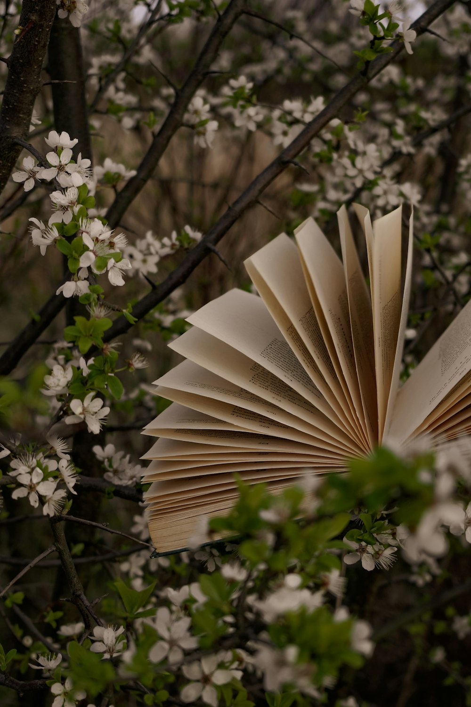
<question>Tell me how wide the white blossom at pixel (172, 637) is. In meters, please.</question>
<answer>Somewhere near 0.021 meters.</answer>
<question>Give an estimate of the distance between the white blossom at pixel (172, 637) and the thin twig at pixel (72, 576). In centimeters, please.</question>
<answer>Approximately 10.8 centimeters.</answer>
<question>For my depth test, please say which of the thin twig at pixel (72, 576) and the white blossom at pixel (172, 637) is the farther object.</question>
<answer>The thin twig, it's more distant.</answer>
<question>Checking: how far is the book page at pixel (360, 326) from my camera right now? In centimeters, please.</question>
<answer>It's roughly 46.8 centimeters from the lens.</answer>
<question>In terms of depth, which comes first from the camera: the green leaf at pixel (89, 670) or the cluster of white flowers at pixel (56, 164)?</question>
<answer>The green leaf is nearer the lens.</answer>
